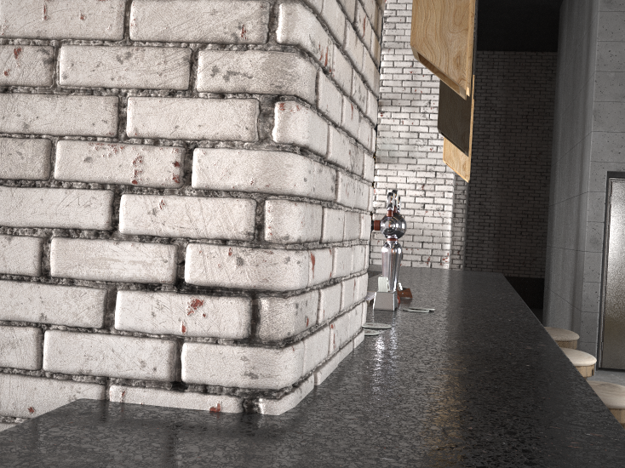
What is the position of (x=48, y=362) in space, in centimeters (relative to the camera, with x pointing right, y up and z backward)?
(-38, -19, -111)

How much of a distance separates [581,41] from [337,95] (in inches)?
331

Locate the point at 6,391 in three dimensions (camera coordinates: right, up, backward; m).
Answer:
(-0.44, -0.23, -1.13)

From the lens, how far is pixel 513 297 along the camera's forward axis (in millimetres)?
3301

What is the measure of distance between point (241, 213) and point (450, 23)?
2.72ft

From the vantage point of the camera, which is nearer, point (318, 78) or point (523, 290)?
point (318, 78)

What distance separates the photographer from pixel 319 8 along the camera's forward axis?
1121mm

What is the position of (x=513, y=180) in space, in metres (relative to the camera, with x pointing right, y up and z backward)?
(3.93, 1.04, -14.52)

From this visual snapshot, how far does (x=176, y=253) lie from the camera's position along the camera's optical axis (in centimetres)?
108

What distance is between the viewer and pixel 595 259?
765 centimetres

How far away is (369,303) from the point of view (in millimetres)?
2599

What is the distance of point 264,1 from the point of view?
3.46 feet

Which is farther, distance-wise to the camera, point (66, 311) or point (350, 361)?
point (350, 361)

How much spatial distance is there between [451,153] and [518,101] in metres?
11.7

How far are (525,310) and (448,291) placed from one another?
0.73 m

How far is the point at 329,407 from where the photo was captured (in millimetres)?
1111

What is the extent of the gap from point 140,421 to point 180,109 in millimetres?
427

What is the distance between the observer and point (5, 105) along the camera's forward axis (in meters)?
1.13

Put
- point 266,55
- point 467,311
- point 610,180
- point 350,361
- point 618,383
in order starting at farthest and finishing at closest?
point 610,180, point 618,383, point 467,311, point 350,361, point 266,55

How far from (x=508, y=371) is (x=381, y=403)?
16.8 inches

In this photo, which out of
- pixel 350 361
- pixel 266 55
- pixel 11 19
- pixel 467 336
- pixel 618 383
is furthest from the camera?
pixel 618 383

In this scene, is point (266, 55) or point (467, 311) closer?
point (266, 55)

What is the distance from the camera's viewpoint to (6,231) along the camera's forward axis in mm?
1139
